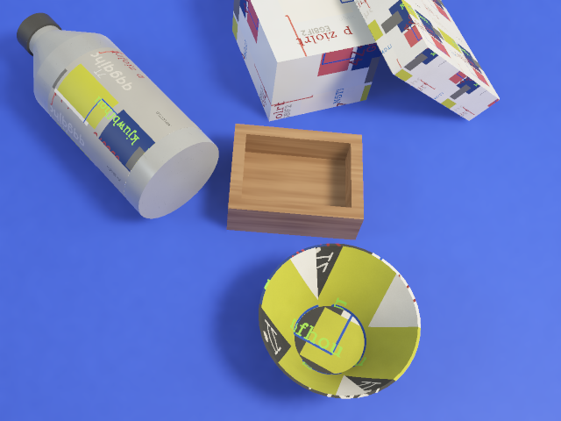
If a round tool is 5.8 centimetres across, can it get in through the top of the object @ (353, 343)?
yes
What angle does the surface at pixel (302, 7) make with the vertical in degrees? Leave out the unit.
90
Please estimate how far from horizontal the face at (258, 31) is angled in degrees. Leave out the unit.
89
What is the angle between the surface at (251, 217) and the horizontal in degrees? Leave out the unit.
90
